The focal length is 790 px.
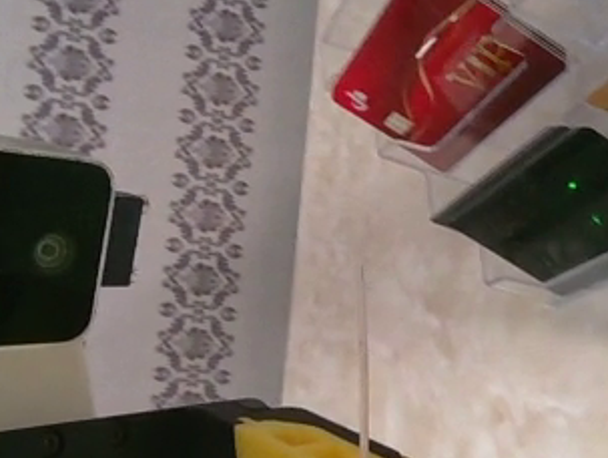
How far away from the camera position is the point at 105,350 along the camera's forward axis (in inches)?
28.27

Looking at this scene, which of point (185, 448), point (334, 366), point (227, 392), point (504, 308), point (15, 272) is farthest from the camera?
point (227, 392)

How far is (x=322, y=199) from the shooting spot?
25.02 inches

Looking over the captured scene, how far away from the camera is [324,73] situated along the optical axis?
670 millimetres

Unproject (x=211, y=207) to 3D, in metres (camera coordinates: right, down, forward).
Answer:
(-0.085, -0.019, 0.749)

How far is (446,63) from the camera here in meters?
0.26

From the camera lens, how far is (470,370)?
14.51 inches

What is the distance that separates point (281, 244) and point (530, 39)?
541mm

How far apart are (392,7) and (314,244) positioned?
1.323 ft

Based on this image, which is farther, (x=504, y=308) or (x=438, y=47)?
(x=504, y=308)

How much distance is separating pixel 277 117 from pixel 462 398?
0.45 meters

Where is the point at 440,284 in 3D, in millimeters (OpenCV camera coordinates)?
(72, 29, 411)

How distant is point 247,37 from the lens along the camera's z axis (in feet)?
2.51

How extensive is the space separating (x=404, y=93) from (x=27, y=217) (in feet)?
0.51

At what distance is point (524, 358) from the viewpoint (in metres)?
0.33

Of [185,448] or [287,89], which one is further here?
[287,89]

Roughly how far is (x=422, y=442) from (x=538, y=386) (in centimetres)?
11.4

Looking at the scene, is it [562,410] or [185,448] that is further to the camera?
[562,410]

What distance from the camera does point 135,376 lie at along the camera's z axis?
72.4 centimetres

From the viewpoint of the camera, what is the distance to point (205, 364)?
2.431 feet

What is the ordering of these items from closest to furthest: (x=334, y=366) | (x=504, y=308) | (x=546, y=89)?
1. (x=546, y=89)
2. (x=504, y=308)
3. (x=334, y=366)

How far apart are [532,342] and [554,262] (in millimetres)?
54

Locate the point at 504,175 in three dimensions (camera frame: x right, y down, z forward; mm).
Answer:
(66, -17, 255)
